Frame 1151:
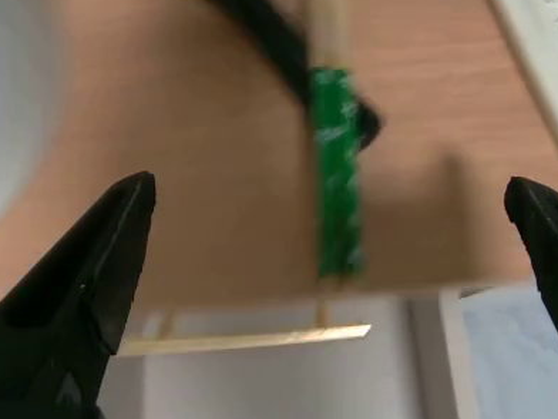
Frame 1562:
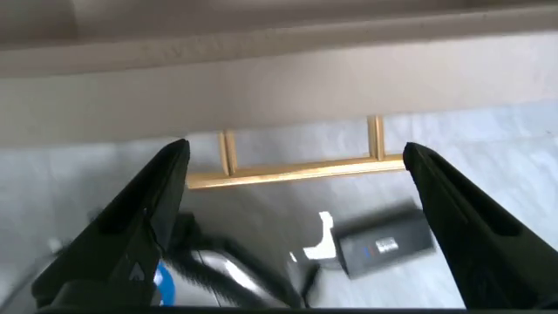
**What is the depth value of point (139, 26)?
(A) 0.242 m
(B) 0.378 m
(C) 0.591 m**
(A) 0.242 m

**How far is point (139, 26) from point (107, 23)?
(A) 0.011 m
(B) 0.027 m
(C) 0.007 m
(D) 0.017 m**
(B) 0.027 m

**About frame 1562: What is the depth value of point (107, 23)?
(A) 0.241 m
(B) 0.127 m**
(A) 0.241 m

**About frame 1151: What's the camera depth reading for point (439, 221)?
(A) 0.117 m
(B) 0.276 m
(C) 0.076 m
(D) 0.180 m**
(D) 0.180 m

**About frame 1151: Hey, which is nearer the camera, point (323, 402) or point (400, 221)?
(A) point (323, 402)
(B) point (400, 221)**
(B) point (400, 221)

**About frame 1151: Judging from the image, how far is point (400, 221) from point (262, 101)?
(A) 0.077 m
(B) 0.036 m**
(A) 0.077 m

